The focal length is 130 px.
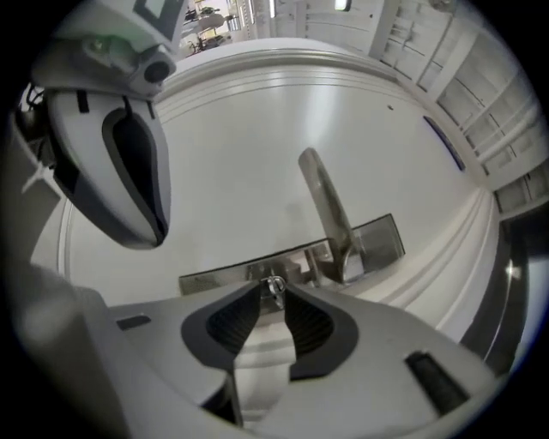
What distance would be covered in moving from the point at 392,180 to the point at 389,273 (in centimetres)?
16.3

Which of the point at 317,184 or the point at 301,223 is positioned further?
the point at 301,223

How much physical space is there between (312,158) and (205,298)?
0.139 m

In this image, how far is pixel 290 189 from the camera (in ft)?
0.601

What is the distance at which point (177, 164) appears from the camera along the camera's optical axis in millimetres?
206

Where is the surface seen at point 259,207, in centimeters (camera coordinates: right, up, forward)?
(-2.0, 1.4, 17.7)

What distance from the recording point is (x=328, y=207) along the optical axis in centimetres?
10.2

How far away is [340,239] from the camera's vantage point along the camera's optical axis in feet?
0.309

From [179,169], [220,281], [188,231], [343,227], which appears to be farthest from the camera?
[179,169]

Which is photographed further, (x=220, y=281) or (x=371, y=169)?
(x=371, y=169)

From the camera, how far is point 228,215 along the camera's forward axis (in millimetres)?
175

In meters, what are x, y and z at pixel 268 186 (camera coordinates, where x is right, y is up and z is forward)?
(-0.008, 0.047, 0.185)

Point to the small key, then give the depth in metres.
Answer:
[274, 288], 0.136 metres

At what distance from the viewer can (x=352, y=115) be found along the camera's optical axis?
0.773 feet

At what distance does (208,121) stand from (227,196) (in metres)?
0.217

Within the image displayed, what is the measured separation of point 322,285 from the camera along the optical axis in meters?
0.131

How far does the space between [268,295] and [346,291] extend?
99mm

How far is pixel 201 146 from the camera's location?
215 millimetres
